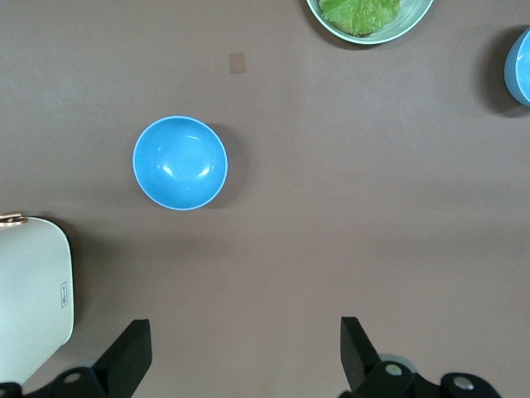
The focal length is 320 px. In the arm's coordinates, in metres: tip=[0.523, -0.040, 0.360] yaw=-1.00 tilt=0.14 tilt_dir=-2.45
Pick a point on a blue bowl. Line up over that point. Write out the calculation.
Blue bowl: at (179, 155)
Where the gripper would land: (257, 190)
Error right in the image ~ -0.120 m
Error up in the image ~ 0.061 m
Image right, in the arm's axes = (cos(yaw), sin(yaw)) = (cos(-1.00), sin(-1.00)) = (0.540, -0.841)
Image up, in the arm's axes = (-sin(yaw), cos(yaw)) = (0.841, 0.540)
Move = error right * image right + error up * image up = -0.120 * (0.540, -0.841) + 0.061 * (0.841, 0.540) = (-0.013, 0.134) m
Target = tip + move = (0.523, -0.040) + (-0.013, 0.134) = (0.510, 0.094) m
Length of the move = sqrt((-0.013)**2 + 0.134**2) = 0.135 m
Lined up already (within 0.02 m)? 0.135 >= 0.02, so no
